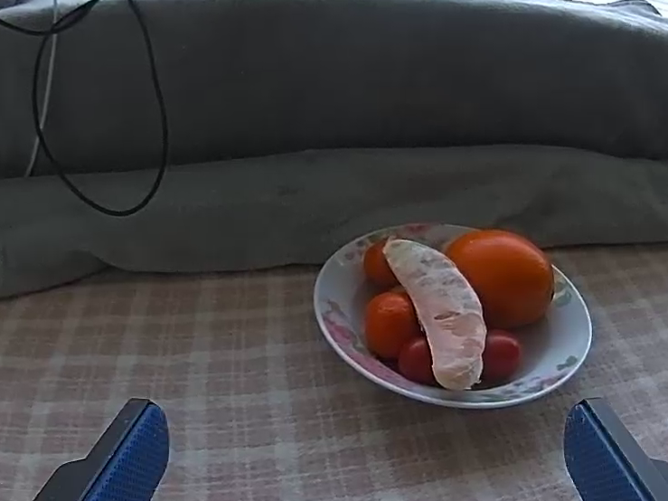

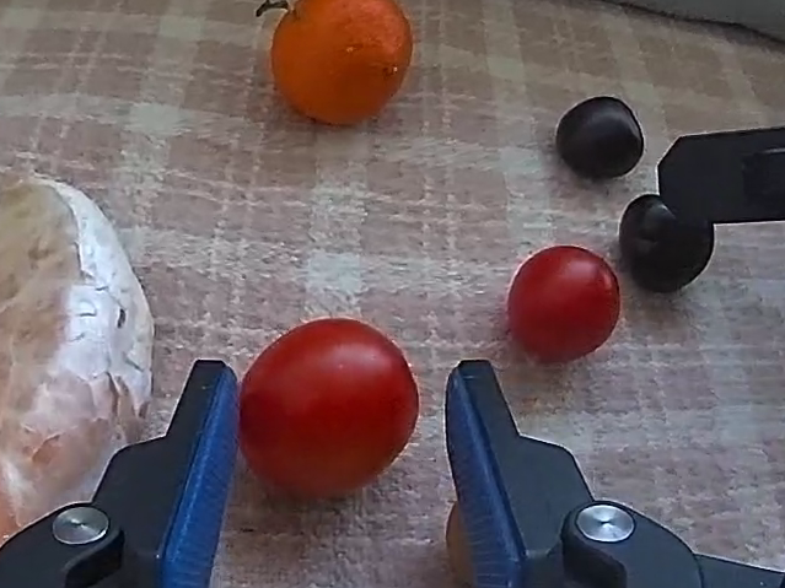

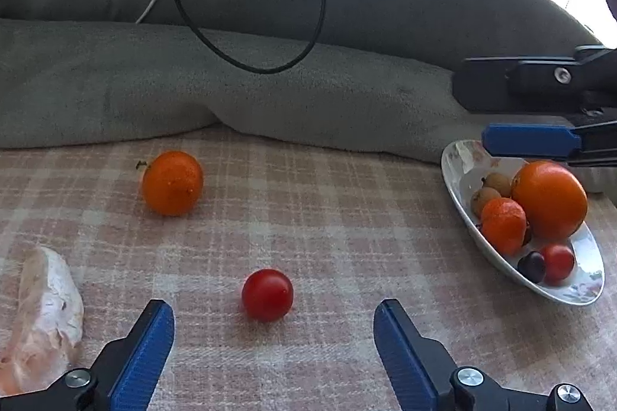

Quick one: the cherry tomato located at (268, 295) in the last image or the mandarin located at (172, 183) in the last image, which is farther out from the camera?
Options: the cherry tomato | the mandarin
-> the mandarin
